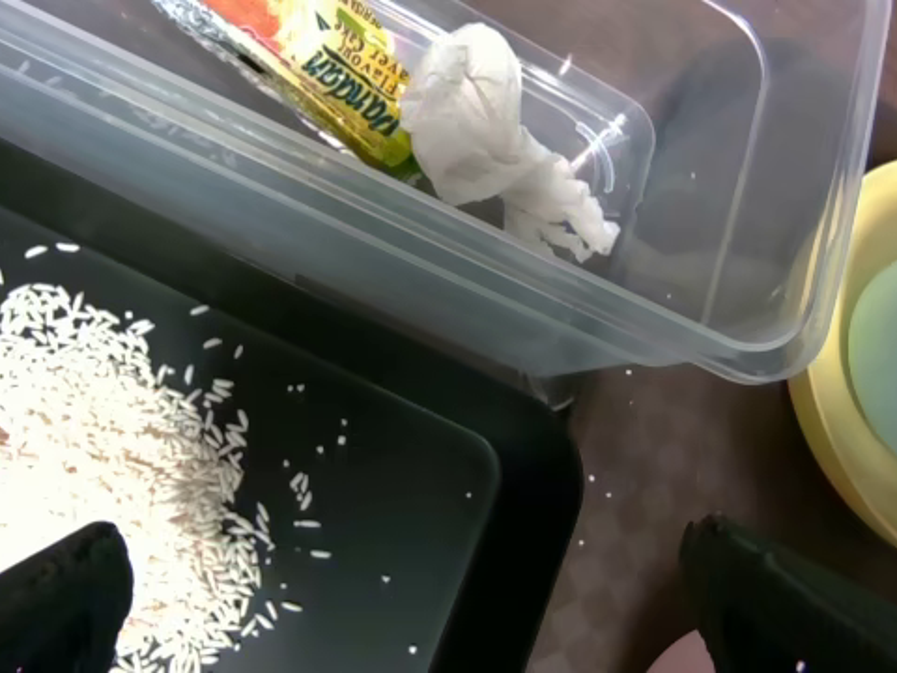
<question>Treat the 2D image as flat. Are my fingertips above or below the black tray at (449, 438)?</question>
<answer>Below.</answer>
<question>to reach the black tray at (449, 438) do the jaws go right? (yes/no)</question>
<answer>Yes.</answer>
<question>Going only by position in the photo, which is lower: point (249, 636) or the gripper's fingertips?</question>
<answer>Point (249, 636).</answer>
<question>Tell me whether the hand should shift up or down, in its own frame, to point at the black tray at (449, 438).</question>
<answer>Down.</answer>
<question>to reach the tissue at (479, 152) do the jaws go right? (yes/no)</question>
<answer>Yes.</answer>
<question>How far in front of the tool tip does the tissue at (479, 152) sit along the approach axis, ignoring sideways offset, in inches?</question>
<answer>4.8 inches.</answer>
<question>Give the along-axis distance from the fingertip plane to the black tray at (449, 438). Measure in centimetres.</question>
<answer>10.7 centimetres.</answer>
